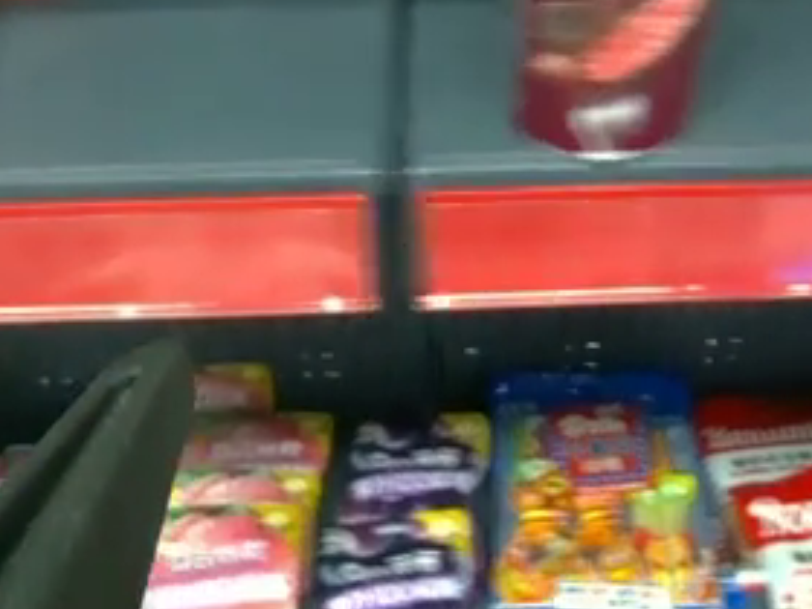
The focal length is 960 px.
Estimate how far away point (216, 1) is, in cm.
42.5
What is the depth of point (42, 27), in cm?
40.8
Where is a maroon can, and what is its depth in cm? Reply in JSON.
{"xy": [619, 10], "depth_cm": 29.0}
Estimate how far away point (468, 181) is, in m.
0.323
